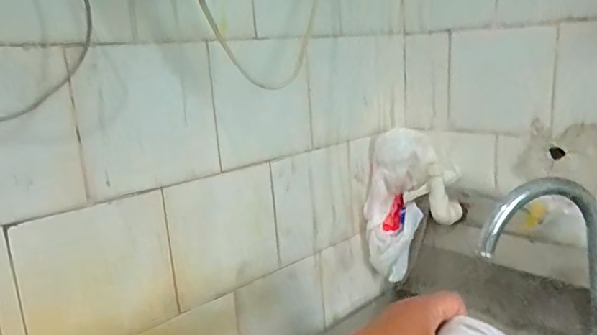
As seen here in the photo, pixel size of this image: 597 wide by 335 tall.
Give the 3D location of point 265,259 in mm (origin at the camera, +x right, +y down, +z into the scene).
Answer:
(-43, 118, 607)

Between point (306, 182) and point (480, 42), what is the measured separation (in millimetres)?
315

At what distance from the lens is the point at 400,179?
72.3 cm

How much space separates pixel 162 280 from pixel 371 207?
340 millimetres

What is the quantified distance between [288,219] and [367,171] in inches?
6.66

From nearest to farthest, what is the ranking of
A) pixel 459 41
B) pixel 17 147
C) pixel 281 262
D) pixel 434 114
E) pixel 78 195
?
pixel 17 147 < pixel 78 195 < pixel 281 262 < pixel 459 41 < pixel 434 114

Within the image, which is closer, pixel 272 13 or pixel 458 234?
pixel 272 13

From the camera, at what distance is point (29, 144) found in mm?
404

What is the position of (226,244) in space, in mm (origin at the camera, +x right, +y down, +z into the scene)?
(-86, 92, 562)

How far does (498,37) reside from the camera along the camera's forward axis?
64.8cm

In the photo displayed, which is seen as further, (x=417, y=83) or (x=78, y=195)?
(x=417, y=83)

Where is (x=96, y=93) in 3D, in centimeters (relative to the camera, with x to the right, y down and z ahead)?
(-18.2, -6.6, 42.5)

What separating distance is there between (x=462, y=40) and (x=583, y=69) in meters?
0.164

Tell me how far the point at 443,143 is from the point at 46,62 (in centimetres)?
54.8

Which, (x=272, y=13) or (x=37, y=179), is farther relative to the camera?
(x=272, y=13)

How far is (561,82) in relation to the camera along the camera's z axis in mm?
615

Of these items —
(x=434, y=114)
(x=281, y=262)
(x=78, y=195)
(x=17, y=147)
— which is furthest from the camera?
(x=434, y=114)

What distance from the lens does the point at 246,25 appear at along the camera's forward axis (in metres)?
0.607

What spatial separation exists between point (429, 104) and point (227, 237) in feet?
1.351

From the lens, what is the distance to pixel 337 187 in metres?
0.689

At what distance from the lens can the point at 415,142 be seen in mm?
694

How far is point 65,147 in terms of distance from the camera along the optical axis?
1.398 feet

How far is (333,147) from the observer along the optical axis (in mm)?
662
